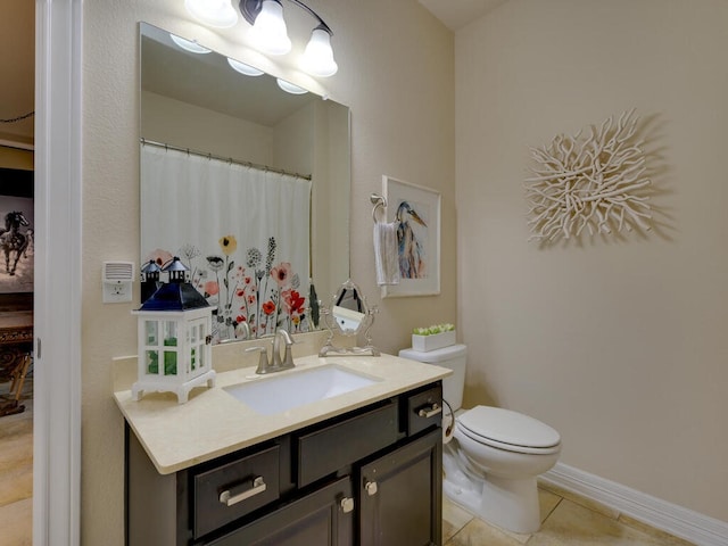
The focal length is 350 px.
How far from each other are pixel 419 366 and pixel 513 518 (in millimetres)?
884

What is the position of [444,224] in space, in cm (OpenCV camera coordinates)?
(53, -32, 233)

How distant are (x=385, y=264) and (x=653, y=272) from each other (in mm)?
1276

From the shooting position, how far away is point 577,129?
1893 millimetres

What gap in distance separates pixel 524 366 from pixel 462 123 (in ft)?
5.34

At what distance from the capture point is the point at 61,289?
99 cm

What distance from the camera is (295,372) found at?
4.42 ft

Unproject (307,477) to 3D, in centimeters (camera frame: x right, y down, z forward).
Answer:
(-15, 53, 92)

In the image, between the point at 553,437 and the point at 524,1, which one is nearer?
the point at 553,437

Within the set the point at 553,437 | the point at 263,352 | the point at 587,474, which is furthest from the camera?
the point at 587,474

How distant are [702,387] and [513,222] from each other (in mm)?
1160

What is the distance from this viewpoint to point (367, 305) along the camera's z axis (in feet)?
6.01

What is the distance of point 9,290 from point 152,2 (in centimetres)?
359

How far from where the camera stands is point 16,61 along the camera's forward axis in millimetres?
2332

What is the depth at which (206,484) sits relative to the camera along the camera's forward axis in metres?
0.75

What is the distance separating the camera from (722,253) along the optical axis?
4.94 ft

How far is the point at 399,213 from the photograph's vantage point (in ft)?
6.59

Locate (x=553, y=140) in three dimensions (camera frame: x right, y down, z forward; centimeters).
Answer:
(106, -74, 197)

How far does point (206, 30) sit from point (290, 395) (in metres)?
1.38

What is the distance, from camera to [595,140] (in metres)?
1.81

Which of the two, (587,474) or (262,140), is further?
(587,474)

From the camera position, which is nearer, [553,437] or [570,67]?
[553,437]

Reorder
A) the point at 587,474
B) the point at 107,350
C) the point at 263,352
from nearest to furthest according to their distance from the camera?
the point at 107,350 < the point at 263,352 < the point at 587,474
